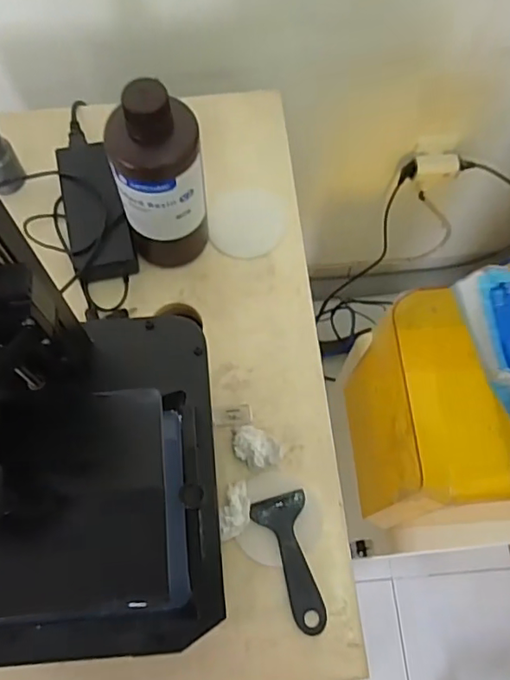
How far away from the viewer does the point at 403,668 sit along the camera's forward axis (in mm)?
1209

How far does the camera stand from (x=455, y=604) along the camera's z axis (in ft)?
3.989

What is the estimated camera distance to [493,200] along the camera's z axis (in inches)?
51.17

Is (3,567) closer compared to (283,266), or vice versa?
(3,567)

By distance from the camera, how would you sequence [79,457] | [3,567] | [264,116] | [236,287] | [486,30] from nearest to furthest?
1. [3,567]
2. [79,457]
3. [236,287]
4. [264,116]
5. [486,30]

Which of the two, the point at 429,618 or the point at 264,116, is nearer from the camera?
the point at 264,116

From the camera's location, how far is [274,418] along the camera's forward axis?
1.907 feet

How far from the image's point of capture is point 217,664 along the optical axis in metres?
0.492

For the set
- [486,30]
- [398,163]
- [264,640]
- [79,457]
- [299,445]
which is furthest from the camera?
[398,163]

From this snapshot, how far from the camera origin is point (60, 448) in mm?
425

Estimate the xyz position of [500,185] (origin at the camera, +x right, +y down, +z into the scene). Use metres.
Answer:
(0.531, -0.330, 1.266)

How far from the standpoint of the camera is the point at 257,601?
0.510m

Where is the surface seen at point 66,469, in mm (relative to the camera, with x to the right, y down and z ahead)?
(-148, 102, 419)

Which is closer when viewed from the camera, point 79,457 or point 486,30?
point 79,457

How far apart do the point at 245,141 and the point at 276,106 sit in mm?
66

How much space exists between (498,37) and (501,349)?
2.122ft

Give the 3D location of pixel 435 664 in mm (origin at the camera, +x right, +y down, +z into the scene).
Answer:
(404, 733, 1199)

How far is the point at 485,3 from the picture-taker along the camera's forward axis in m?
0.894

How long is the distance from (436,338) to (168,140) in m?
0.377

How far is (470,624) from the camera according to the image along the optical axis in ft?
3.923

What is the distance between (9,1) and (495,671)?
1.480 meters

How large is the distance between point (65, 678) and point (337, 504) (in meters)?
0.306

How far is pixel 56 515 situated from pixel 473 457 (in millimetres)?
439
